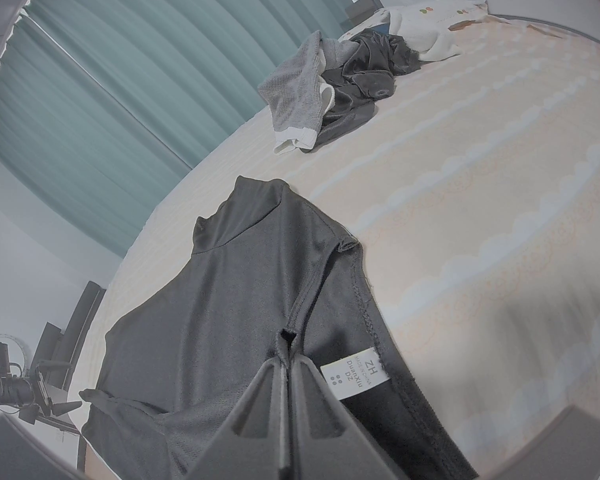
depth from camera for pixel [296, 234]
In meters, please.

0.19

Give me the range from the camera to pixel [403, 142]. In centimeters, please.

20

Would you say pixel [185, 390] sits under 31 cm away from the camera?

Yes.

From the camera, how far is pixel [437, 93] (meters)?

0.22

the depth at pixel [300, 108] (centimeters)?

32

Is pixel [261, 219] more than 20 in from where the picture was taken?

No.

